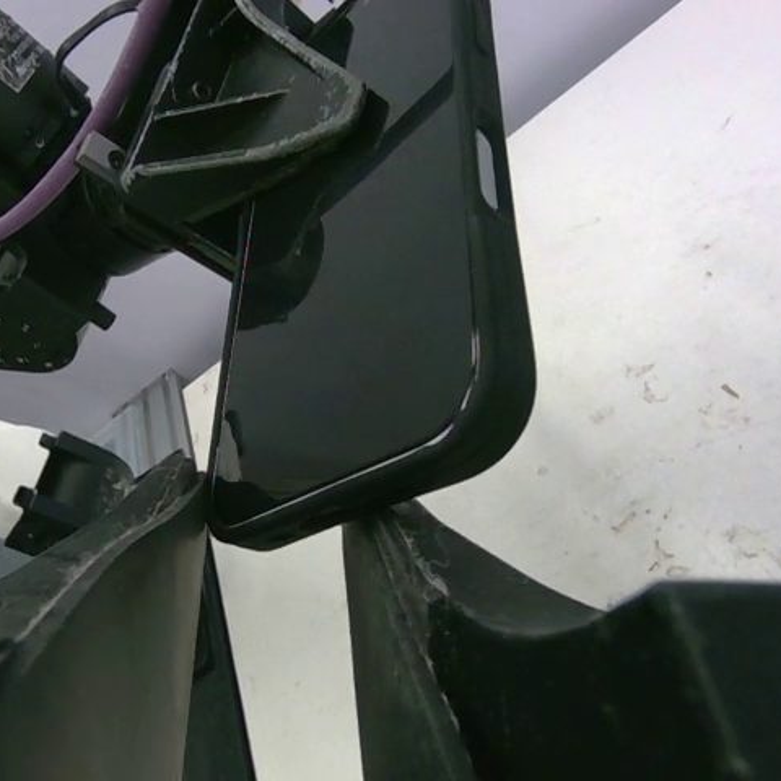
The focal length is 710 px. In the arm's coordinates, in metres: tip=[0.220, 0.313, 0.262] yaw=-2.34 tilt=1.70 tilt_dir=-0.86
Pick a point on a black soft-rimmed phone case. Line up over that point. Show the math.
Black soft-rimmed phone case: pixel (454, 456)
Going straight down, the gripper lands at: (275, 475)
Offset right in the image ≈ 0.044 m
Offset up in the image ≈ -0.031 m, after correcting for the viewing angle (in raw pixels, the point is above the landing spot)
Image right, in the arm's axes = (cos(yaw), sin(yaw)) = (cos(-2.34), sin(-2.34)) = (-0.696, -0.718)
Image up, in the arm's axes = (-sin(yaw), cos(yaw)) = (0.718, -0.696)
Move = offset right × image right + offset up × image up = 0.044 × (-0.696, -0.718) + (-0.031) × (0.718, -0.696) = (-0.053, -0.010) m
Goal = tip + move = (0.220, 0.313) + (-0.053, -0.010) = (0.167, 0.303) m
Length of the move = √((-0.053)² + (-0.010)²) = 0.054 m
Lined up already (within 0.02 m)? 0.054 ≥ 0.02, so no
